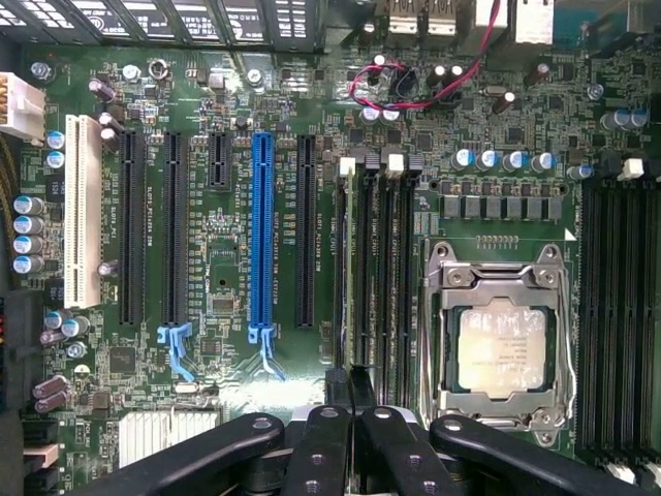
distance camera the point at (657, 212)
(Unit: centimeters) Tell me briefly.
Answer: It's roughly 20.5 cm from the lens.
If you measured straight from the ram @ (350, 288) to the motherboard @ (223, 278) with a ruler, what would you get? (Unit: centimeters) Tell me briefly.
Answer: Looks like 6.1 cm.
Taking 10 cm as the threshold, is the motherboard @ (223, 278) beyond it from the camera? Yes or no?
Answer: Yes.
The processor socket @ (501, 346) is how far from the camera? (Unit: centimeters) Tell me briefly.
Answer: Estimated at 19.7 cm.
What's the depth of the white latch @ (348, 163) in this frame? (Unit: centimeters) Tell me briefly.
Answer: Looks like 18.0 cm.
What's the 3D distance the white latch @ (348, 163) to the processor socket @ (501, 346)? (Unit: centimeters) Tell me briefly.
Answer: Looks like 11.5 cm.
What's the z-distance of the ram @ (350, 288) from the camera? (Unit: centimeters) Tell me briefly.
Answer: Approximately 19.3 cm.
